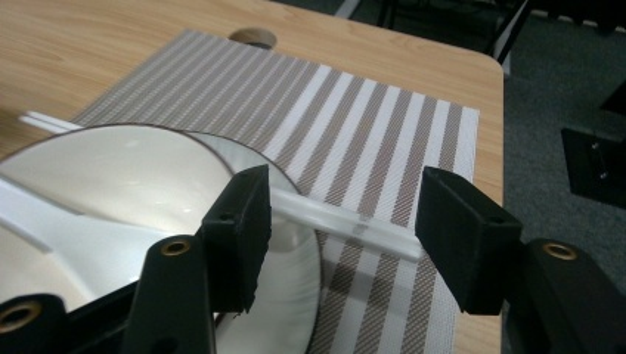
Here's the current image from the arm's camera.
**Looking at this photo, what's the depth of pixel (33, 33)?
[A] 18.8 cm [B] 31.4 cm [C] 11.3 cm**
B

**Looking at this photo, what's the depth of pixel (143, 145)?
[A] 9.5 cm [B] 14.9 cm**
B

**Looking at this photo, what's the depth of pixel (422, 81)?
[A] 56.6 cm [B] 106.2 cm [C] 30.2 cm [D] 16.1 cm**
C

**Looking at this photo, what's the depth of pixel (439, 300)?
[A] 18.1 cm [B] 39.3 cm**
A

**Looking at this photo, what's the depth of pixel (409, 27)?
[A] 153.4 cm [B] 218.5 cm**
A

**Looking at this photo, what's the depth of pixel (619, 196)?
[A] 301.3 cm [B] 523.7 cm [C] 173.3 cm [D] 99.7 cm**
D

